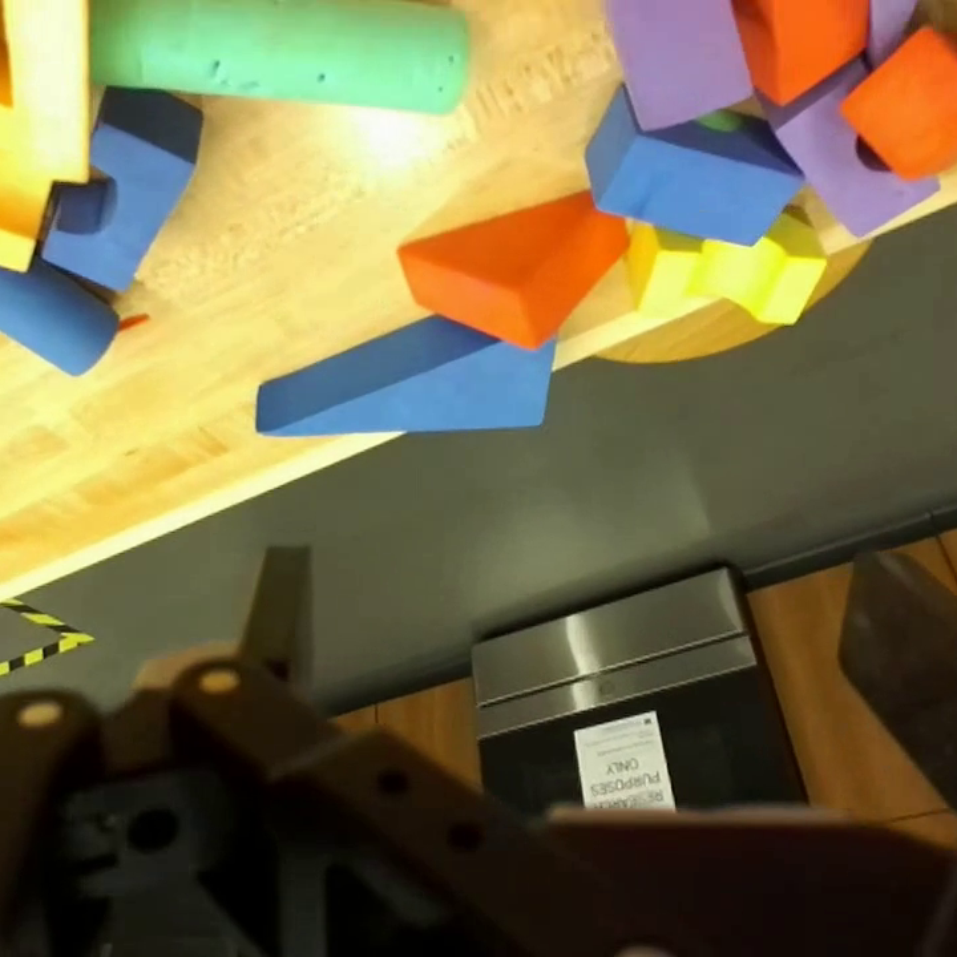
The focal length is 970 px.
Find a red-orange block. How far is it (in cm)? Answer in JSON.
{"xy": [504, 274], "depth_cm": 41.7}
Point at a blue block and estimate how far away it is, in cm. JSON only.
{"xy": [428, 380], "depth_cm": 46.8}
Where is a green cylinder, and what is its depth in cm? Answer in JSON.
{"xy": [315, 51], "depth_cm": 32.9}
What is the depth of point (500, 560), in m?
2.358
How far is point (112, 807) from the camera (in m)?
0.107
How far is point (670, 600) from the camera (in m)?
2.408
